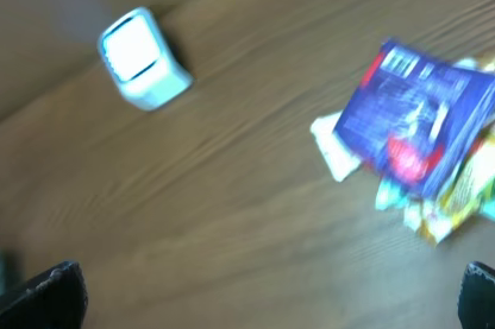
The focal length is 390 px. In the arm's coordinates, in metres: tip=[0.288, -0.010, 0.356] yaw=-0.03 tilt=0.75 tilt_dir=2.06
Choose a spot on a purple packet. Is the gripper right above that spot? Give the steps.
Purple packet: pixel (423, 105)
Where the gripper would land: (412, 237)
Gap right in the picture ≈ 0.025 m
Gap up in the picture ≈ 0.120 m
Picture right, in the arm's axes = (cos(yaw), sin(yaw)) = (cos(-0.03), sin(-0.03)) = (1.000, -0.030)
Picture up, in the arm's axes = (-sin(yaw), cos(yaw)) = (0.030, 1.000)
Move = gap right * picture right + gap up * picture up = 0.025 * (1.000, -0.030) + 0.120 * (0.030, 1.000) = (0.029, 0.119) m
Target = tip + move = (0.288, -0.010) + (0.029, 0.119) = (0.317, 0.109) m
Distance to move = sqrt(0.029^2 + 0.119^2) = 0.122 m
Lined up (within 0.02 m)? 0.122 >= 0.02, so no
